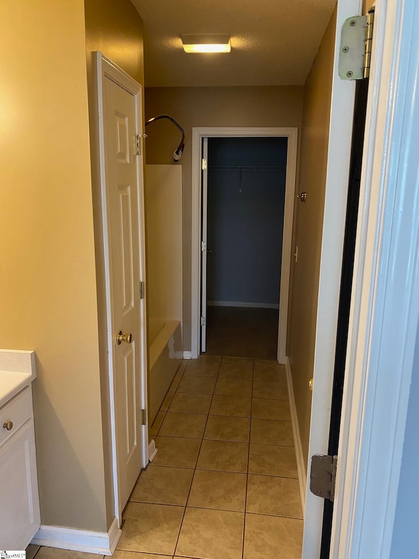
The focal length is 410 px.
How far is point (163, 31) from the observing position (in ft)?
7.62

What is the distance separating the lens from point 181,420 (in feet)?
9.78

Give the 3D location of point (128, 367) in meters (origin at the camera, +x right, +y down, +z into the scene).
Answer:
(-0.41, 0.45, 2.11)

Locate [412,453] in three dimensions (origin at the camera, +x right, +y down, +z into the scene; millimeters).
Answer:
(331, 284, 673)

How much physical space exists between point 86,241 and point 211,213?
421cm

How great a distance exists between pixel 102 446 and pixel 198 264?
2.24 metres

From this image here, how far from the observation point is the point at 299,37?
2354mm

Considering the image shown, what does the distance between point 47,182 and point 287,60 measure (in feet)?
6.48

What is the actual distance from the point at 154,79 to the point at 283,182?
104 inches

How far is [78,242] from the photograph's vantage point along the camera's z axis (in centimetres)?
166

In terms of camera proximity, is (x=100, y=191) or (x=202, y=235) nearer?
(x=100, y=191)

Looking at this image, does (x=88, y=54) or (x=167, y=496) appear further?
(x=167, y=496)

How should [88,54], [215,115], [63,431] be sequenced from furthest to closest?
1. [215,115]
2. [63,431]
3. [88,54]

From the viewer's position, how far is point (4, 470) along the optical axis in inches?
61.9

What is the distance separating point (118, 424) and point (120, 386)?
0.18m

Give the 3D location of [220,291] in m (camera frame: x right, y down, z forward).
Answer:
(0.16, 0.17, 5.97)

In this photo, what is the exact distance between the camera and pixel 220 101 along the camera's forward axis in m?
3.53

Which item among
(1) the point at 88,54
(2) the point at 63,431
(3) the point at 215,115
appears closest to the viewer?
(1) the point at 88,54

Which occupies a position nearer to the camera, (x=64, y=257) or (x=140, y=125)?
(x=64, y=257)

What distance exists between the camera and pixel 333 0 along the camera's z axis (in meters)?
1.94

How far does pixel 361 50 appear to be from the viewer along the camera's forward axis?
0.68m

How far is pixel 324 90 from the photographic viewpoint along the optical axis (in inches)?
84.6

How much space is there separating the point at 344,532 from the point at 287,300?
3138 millimetres
